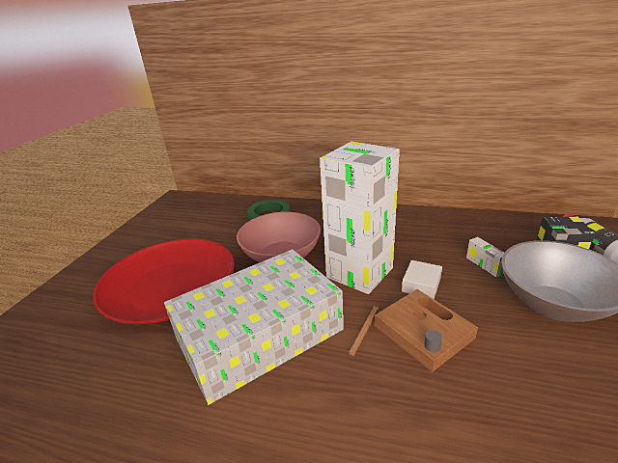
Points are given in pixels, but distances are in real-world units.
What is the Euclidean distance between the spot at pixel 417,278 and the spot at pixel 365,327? approx. 14.5 centimetres
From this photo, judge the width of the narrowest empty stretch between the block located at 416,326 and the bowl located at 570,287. approx. 9.2 centimetres
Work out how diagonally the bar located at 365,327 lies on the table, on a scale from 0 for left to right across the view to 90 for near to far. approx. 62 deg
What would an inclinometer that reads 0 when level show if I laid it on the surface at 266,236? approx. 48 deg
